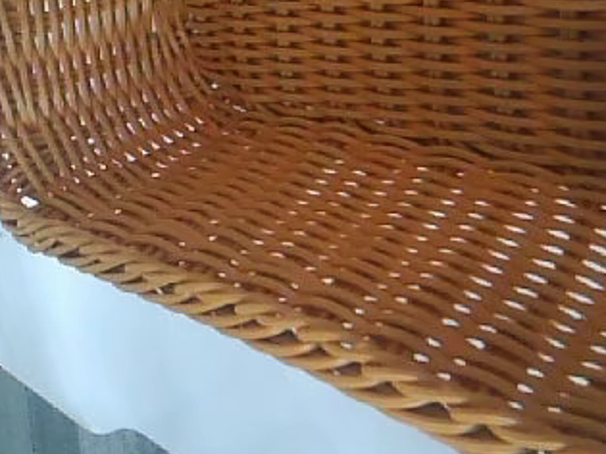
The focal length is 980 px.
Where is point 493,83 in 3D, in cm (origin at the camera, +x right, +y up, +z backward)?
(5.5, 4.1, -28.1)

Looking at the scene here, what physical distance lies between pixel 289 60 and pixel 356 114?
0.03 m

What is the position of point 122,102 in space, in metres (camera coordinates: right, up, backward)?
(-0.067, 0.046, -0.362)

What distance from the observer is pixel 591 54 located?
25.7 cm

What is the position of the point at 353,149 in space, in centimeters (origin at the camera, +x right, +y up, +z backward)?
(1.6, 2.6, -32.3)

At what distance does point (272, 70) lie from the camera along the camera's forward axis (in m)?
0.34

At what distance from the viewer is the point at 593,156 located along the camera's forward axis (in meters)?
0.27

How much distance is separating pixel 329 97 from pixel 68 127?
0.10m

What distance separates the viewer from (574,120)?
266mm

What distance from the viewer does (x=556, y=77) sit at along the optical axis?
0.872ft

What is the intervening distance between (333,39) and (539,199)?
9.0 centimetres

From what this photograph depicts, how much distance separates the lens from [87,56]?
0.35 m

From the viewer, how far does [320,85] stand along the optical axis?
32.9 cm

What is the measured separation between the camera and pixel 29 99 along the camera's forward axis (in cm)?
34.0

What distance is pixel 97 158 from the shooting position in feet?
1.16

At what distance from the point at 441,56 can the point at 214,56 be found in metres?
0.10
